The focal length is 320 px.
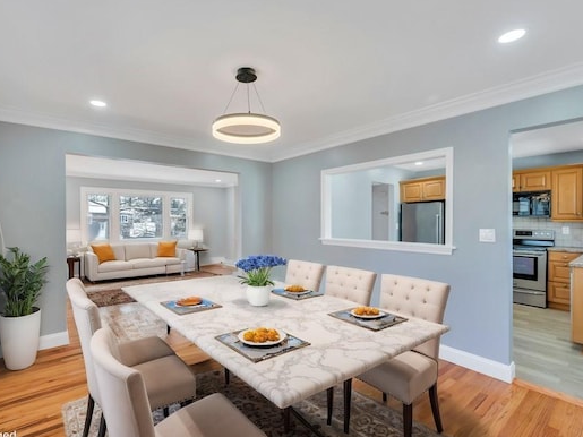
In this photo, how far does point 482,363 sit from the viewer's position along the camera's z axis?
290cm

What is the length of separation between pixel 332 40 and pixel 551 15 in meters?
1.15

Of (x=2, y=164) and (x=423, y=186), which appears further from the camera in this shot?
(x=423, y=186)

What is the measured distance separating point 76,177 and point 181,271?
10.4ft

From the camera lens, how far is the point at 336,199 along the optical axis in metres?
4.83

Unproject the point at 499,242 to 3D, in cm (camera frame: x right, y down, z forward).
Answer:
(176, 21, 281)

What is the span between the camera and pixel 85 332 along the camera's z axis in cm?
158

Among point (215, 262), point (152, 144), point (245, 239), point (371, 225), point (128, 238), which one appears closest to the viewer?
point (152, 144)

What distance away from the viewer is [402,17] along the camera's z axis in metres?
1.74

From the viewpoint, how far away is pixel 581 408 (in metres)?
2.39

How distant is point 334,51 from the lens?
2.07 meters

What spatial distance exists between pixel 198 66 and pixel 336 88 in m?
1.13

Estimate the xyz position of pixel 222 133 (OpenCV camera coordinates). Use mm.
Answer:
(-515, -633, 2322)

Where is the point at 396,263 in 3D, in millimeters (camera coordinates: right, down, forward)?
(1131, 483, 3518)

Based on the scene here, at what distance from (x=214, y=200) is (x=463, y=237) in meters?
7.21

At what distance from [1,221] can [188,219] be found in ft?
18.7

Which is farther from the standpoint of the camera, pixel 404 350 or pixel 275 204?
pixel 275 204

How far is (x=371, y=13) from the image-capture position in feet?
5.57

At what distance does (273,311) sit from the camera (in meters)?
1.97

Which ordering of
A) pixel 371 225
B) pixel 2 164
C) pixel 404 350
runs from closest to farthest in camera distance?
pixel 404 350 → pixel 2 164 → pixel 371 225

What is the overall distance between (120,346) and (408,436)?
174 cm

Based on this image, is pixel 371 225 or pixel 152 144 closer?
pixel 152 144

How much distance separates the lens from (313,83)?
253 cm
